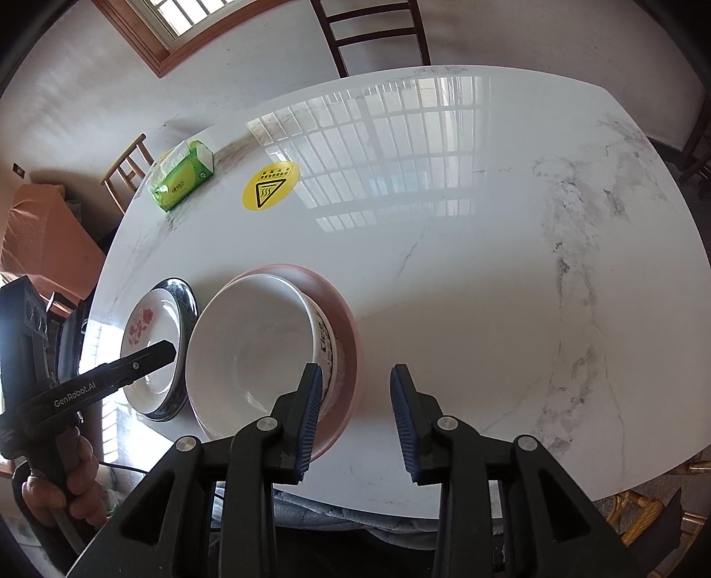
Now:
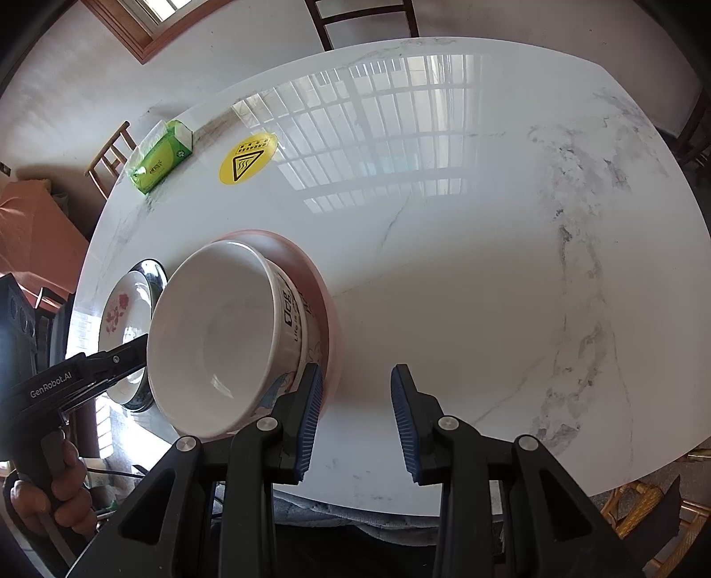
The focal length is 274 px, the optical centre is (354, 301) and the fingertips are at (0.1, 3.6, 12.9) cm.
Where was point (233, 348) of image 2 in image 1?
[267, 367]
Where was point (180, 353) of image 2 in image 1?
[215, 372]
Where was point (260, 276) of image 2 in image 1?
[297, 308]
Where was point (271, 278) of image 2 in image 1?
[310, 311]
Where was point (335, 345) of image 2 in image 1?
[359, 367]
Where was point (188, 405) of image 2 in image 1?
[225, 420]
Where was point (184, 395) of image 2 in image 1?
[221, 411]
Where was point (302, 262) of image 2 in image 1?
[331, 294]
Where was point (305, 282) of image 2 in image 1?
[334, 312]
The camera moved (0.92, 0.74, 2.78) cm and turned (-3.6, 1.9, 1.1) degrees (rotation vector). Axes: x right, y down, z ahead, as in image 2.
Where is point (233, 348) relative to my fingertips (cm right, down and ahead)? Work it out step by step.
Same point in image 1: (267, 367)
Lens distortion: too large to triangulate
Depth ≈ 17.3 cm
Right of the camera ≈ -8.3 cm
Down from the camera ≈ 3.2 cm
Offset = (right, down, depth) − fingertips = (-8.3, 3.2, 17.3) − (0.1, 3.6, 12.9) = (-8.4, -0.4, 4.4) cm
Between the fingers? no
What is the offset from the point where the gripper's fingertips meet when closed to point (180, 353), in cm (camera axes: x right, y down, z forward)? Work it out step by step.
Same point in image 1: (215, 372)
Lens distortion: too large to triangulate
Depth ≈ 16.1 cm
Right of the camera ≈ -12.1 cm
Down from the camera ≈ 3.6 cm
Offset = (right, down, depth) − fingertips = (-12.1, 3.6, 16.1) − (0.1, 3.6, 12.9) = (-12.2, 0.0, 3.2) cm
Between the fingers? no
